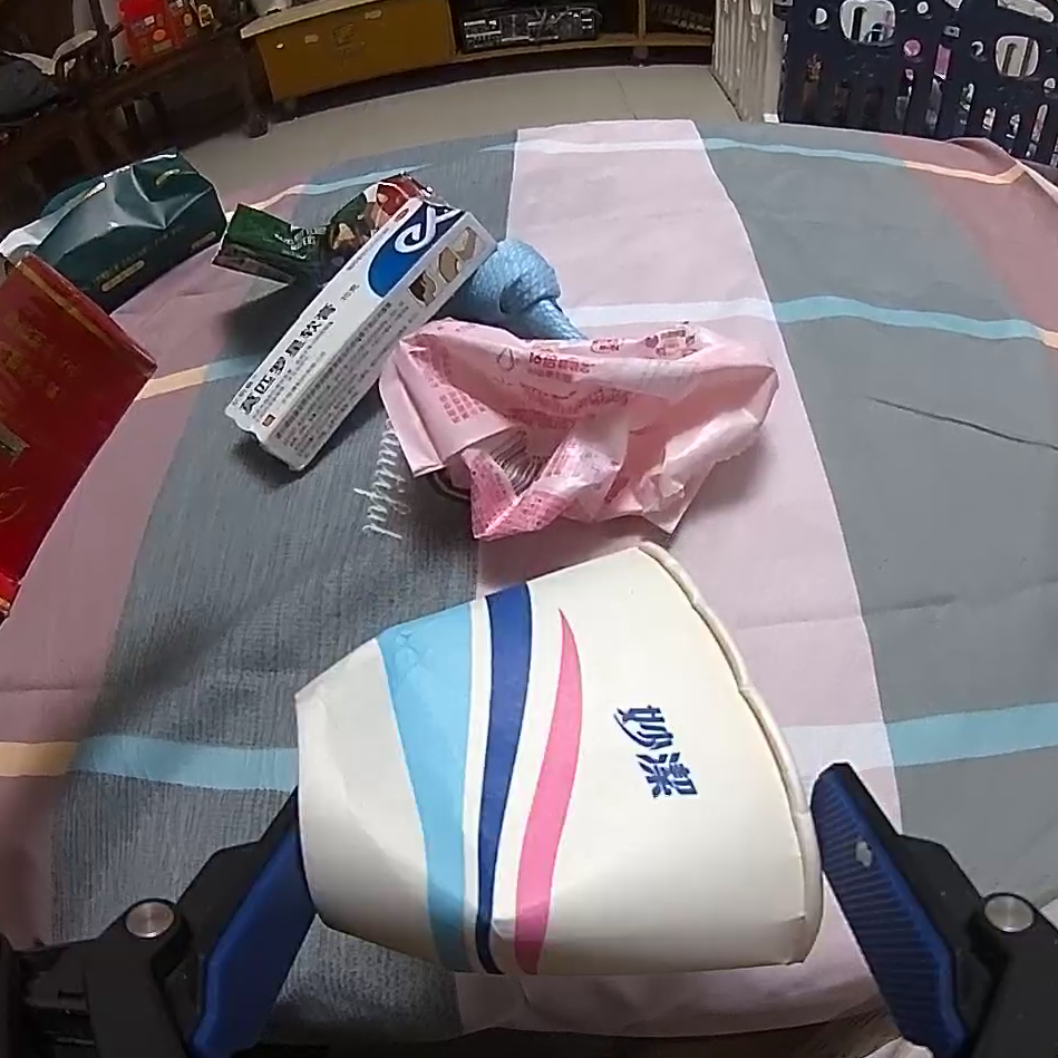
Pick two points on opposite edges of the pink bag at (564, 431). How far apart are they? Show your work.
Real span ≈ 12.0 cm
Opposite edges: (394, 427), (754, 437)
Apparent span = √((754 - 394)² + (437 - 427)²) = 360 px
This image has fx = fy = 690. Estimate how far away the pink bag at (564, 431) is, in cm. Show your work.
Distance from the camera = focal length · real span / apparent span = 690 · 12.0 / 360 = 23.0 cm
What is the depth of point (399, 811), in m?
0.100
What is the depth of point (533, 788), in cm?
10.5
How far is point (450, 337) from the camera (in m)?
0.207
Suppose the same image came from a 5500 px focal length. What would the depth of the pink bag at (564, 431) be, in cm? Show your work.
Distance from the camera = focal length · real span / apparent span = 5500 · 12.0 / 360 = 183.3 cm
